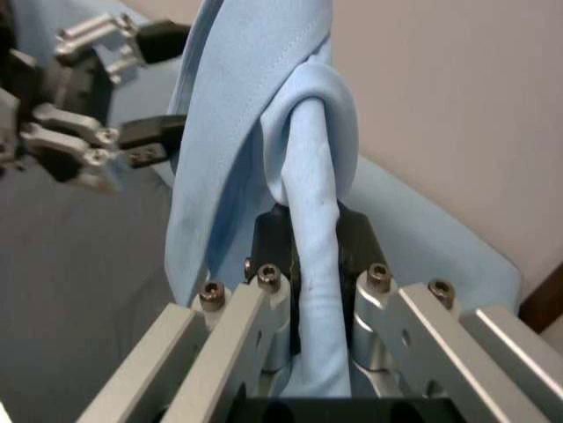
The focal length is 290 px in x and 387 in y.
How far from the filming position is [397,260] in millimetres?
666

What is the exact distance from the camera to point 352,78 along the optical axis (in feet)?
2.227

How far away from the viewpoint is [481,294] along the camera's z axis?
1.992 ft
